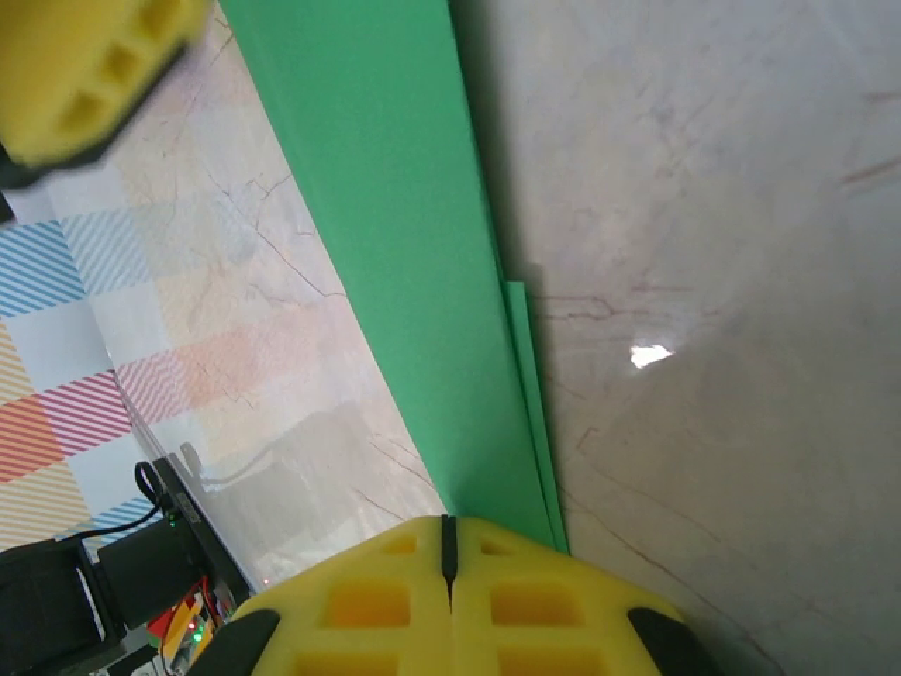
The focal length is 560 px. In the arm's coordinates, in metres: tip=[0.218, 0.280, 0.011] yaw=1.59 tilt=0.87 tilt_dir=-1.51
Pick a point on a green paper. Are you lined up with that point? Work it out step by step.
Green paper: at (394, 211)
Where the gripper would land if lowered straight down: (470, 536)
Error right in the picture ≈ -0.012 m
Error up in the picture ≈ 0.054 m
Picture right, in the arm's axes = (cos(yaw), sin(yaw)) = (cos(1.59), sin(1.59)) = (-0.019, 1.000)
Picture up, in the arm's axes = (-sin(yaw), cos(yaw)) = (-1.000, -0.019)
Move = error right × picture right + error up × picture up = -0.012 × (-0.019, 1.000) + 0.054 × (-1.000, -0.019) = (-0.054, -0.013) m
Target = tip + move = (0.218, 0.280) + (-0.054, -0.013) = (0.164, 0.267) m
Distance to move = √((-0.054)² + (-0.013)²) = 0.056 m
Lined up (within 0.02 m)? 0.056 ≥ 0.02, so no
